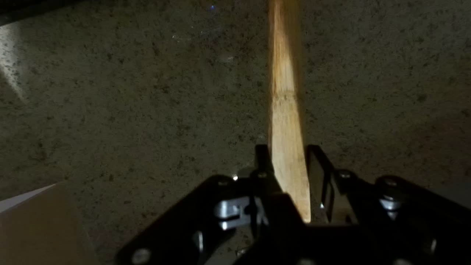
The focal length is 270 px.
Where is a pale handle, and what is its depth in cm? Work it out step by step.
Position in the image: (286, 121)
Endpoints: (269, 112), (300, 110)
Size in pixels = √((300 − 269)² + (112 − 110)²) = 31 px
Real size ≈ 2.0 cm
Distance from the camera = focal length × real size ÷ size in pixels = 270 × 2.0 ÷ 31 = 17.4 cm
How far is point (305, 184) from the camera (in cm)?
16.2
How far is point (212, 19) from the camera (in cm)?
45.2
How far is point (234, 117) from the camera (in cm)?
47.7
